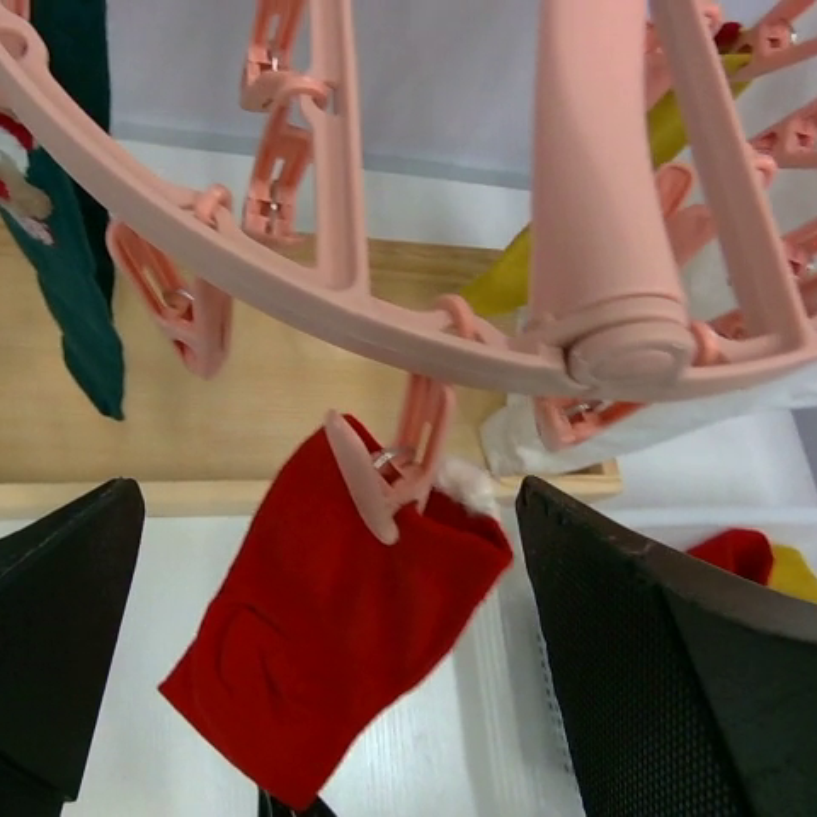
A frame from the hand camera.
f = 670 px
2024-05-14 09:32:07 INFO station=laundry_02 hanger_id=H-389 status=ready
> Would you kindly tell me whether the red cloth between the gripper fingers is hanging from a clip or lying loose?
Hanging from a clip
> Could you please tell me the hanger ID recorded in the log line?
The hanger ID in the log line is H-389.
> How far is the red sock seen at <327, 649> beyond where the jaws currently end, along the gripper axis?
Still 0.010 m.
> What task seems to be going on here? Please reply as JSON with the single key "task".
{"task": "hanging fabric items on a clip dryer or taking them off it"}
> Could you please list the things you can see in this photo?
There is a pink plastic hanging dryer with clips, a red cloth item, dark teal and yellow cloth items, a light wooden surface, a white container and two black gripper fingers.
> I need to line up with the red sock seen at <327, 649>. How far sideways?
Around 0.002 m to the right.
